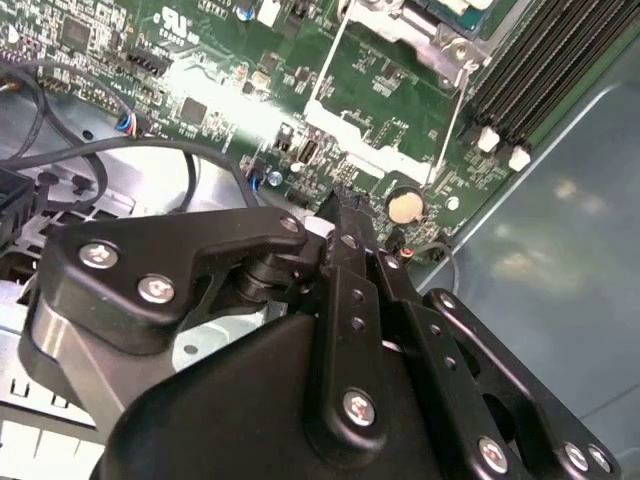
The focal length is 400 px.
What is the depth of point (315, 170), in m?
0.21
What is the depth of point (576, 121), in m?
0.19
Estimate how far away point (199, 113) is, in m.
0.20
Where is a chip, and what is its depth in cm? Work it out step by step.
Pixel: (74, 34)
Endpoints: (71, 48), (78, 21)
Apparent size = sqrt((78 - 71)^2 + (48 - 21)^2) = 28 px
True size: about 1.2 cm
Distance from the camera = focal length * true size / apparent size = 400 * 1.2 / 28 = 17.1 cm
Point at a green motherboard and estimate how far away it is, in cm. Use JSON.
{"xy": [214, 72], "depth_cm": 18.6}
